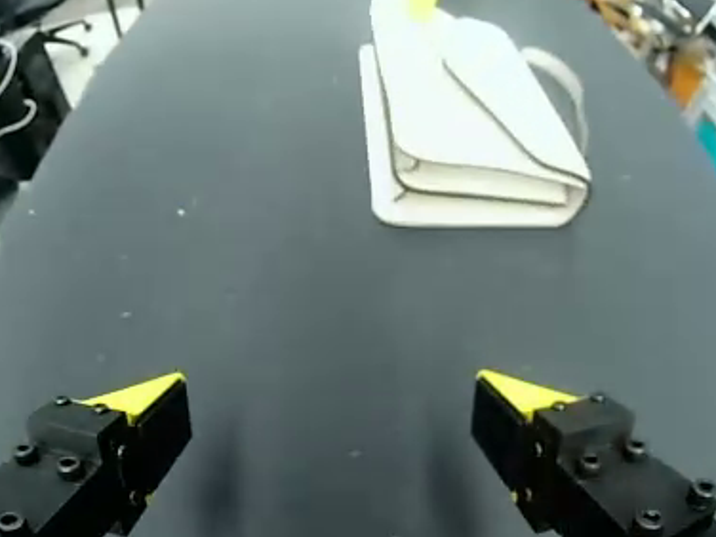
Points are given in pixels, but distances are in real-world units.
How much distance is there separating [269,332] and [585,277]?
0.647 feet

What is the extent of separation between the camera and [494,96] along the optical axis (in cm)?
22.5

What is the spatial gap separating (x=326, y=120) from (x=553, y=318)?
0.682 ft

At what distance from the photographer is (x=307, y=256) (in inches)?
8.85

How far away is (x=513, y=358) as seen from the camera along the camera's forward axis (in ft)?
0.668

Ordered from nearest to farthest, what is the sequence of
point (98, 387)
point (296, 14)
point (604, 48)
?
point (98, 387) → point (296, 14) → point (604, 48)

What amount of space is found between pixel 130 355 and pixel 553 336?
0.231 metres

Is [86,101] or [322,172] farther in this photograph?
[86,101]

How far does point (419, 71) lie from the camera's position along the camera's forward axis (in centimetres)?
23.4

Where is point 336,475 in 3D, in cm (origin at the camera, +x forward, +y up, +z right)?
(16.8, -9.5, -0.9)

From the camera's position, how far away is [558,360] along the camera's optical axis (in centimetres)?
20.4

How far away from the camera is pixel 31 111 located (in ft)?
2.727

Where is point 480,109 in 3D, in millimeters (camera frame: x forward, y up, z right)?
(222, 94, 75)

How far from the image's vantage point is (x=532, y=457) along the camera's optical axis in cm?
7.9

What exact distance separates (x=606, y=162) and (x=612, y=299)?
13.9cm

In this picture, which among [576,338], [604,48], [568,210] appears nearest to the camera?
[576,338]

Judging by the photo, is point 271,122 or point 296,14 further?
point 296,14

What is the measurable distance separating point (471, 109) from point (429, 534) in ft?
0.747

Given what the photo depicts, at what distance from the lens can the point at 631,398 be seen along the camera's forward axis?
7.59 inches

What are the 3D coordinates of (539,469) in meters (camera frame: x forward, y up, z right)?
(0.075, -0.045, 0.040)

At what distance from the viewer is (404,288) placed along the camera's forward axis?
22.0 centimetres

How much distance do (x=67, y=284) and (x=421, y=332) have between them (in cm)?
20.8

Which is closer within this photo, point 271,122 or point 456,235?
point 456,235
